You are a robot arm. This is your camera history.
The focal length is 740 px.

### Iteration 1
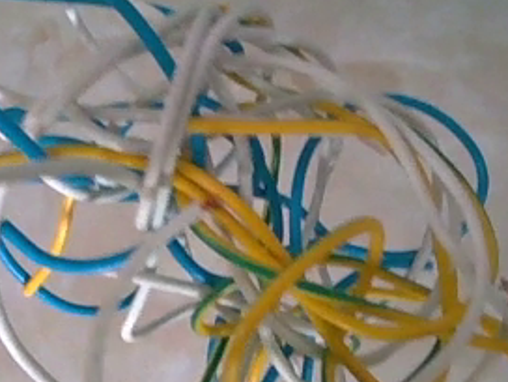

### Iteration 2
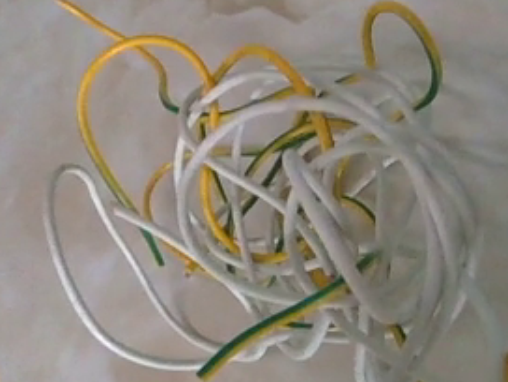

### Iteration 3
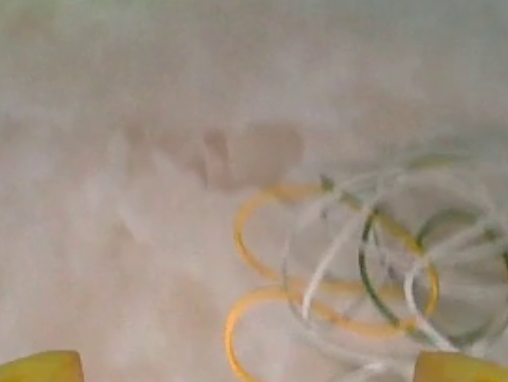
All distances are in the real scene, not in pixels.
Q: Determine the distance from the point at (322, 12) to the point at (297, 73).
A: 0.023 m
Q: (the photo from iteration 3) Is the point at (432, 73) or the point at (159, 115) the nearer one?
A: the point at (432, 73)
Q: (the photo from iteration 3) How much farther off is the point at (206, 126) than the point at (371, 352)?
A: 0.047 m
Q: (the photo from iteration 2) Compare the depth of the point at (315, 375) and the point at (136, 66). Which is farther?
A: the point at (136, 66)
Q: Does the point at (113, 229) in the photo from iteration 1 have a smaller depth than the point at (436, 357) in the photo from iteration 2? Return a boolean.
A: false
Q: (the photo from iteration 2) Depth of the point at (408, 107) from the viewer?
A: 0.155 m
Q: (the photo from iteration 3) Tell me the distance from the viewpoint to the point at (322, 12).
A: 0.247 m
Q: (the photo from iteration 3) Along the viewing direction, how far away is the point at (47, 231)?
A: 0.283 m
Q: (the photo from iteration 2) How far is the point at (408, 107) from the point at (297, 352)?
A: 0.057 m
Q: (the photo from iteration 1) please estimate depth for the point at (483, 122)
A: 0.201 m
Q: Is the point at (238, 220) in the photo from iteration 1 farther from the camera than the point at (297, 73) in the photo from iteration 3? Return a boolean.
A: false
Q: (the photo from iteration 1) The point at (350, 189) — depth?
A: 0.214 m
